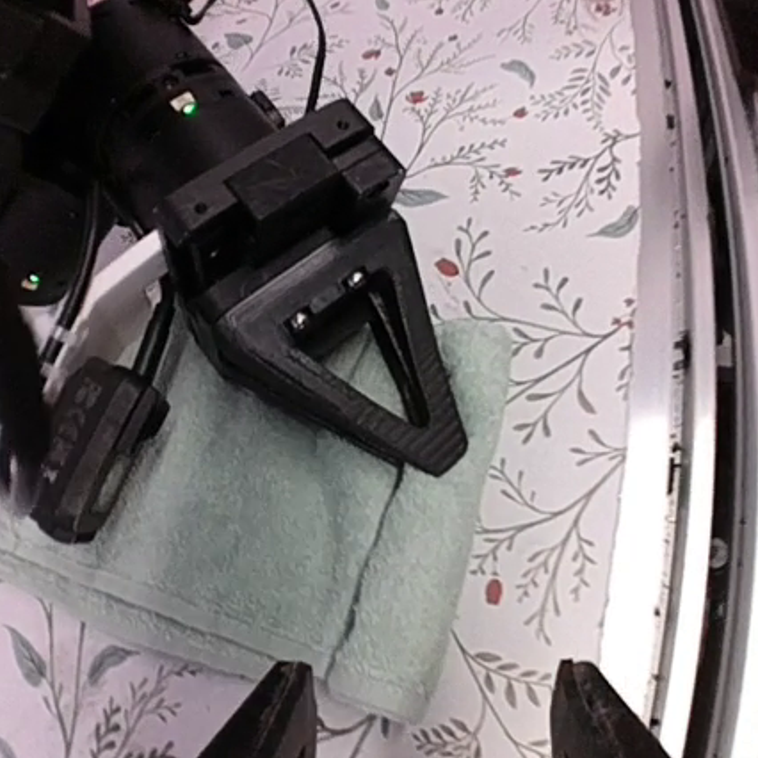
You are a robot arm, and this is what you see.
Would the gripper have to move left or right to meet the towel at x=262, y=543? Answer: left
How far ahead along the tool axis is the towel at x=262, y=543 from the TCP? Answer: 8.4 centimetres
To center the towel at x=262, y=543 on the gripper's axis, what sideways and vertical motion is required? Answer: 5.6 centimetres left, 4.1 centimetres down
